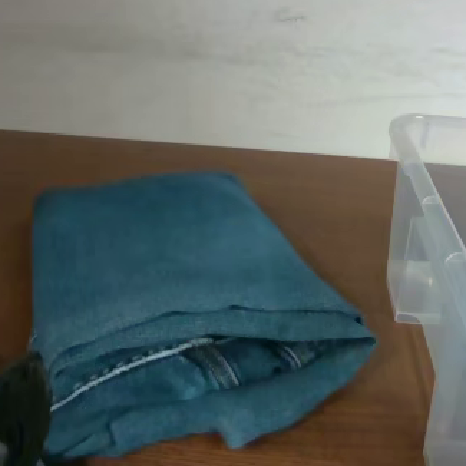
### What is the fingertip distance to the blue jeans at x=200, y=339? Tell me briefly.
Around 17.9 cm to the blue jeans.

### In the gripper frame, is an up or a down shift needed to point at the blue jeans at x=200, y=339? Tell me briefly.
Move down.

